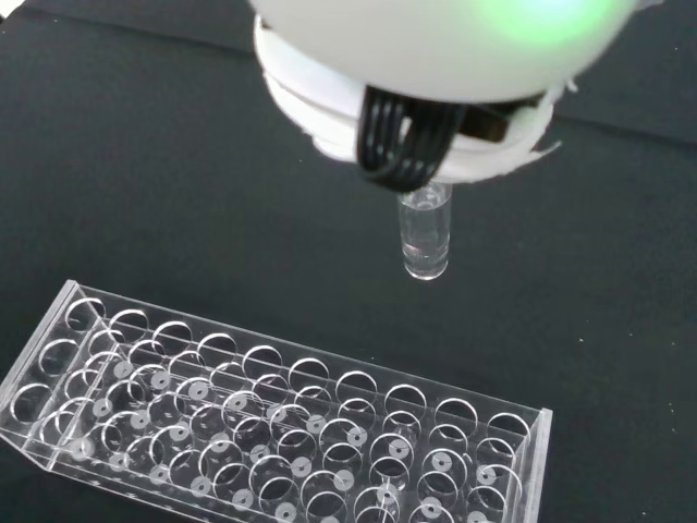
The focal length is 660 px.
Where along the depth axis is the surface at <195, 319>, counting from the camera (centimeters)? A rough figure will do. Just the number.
34
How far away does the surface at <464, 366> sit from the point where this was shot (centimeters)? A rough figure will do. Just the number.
40
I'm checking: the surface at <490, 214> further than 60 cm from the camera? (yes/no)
No
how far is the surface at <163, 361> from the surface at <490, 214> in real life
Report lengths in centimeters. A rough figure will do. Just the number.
23
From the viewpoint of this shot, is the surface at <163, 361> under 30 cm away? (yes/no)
No
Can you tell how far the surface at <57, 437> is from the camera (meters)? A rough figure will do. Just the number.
0.36
